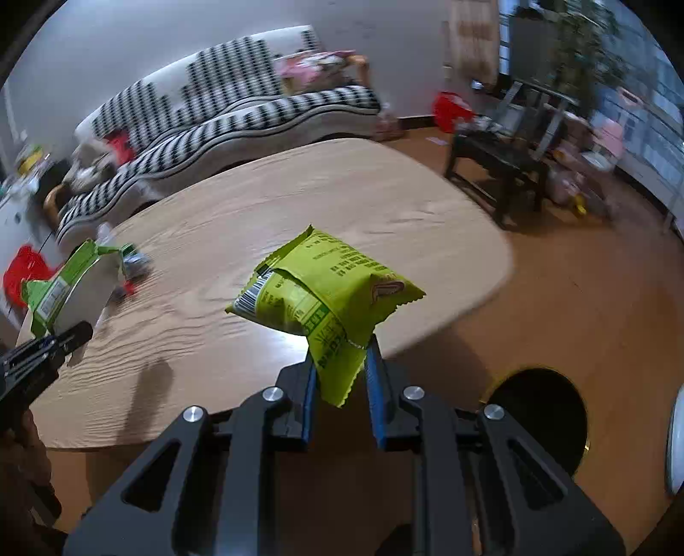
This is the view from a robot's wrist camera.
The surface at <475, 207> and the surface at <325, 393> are 33.1 centimetres apart.
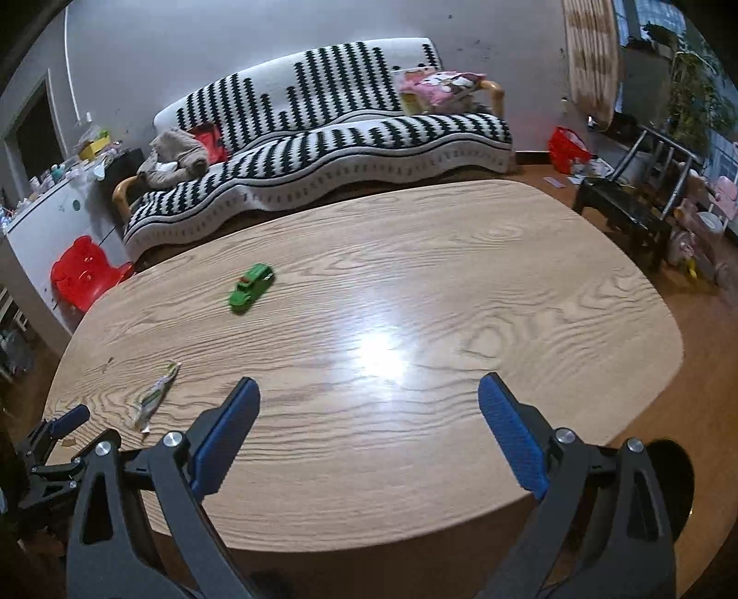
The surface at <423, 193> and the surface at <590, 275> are 33.5 centimetres apart.
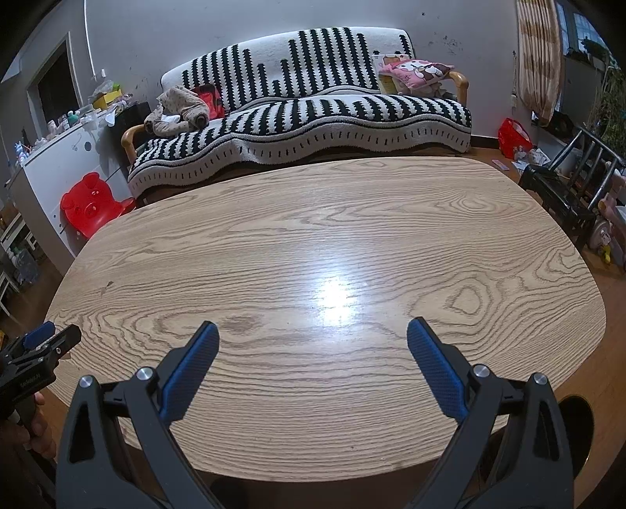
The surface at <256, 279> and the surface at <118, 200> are 162.3 centimetres apart.
